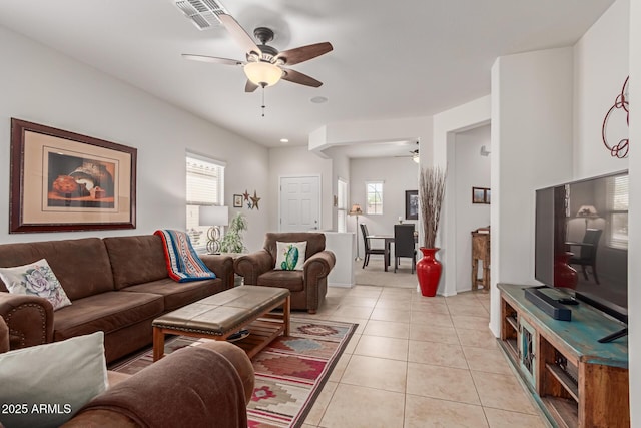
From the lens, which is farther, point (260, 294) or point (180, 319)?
point (260, 294)

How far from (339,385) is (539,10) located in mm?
3008

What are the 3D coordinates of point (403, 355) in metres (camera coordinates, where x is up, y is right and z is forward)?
(-1.17, 0.68, 2.59)

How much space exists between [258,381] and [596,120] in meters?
3.15

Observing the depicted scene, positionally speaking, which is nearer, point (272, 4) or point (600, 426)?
point (600, 426)

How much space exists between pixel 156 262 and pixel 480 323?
3.55 meters

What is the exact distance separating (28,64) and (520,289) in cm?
453

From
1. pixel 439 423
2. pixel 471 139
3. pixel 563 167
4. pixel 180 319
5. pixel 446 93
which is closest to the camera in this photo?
pixel 439 423

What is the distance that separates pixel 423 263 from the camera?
4.49 meters

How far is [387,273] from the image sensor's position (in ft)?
20.5

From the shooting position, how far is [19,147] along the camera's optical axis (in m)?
2.57

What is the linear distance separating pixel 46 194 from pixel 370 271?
17.2 feet

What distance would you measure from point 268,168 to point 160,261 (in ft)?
12.4

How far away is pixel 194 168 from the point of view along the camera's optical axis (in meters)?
4.76

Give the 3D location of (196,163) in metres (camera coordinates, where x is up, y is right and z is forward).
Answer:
(0.76, -1.89, 4.79)

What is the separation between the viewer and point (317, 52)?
2.27 meters

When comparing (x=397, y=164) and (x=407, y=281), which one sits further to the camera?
(x=397, y=164)

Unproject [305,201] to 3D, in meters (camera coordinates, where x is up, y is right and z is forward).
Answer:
(0.25, -0.31, 6.61)

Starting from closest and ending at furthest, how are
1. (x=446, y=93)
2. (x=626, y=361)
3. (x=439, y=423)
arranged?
(x=626, y=361) → (x=439, y=423) → (x=446, y=93)

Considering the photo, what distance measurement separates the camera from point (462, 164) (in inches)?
188

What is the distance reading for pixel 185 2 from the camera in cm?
207

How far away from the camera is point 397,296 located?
4.49 meters

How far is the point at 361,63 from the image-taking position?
306 centimetres
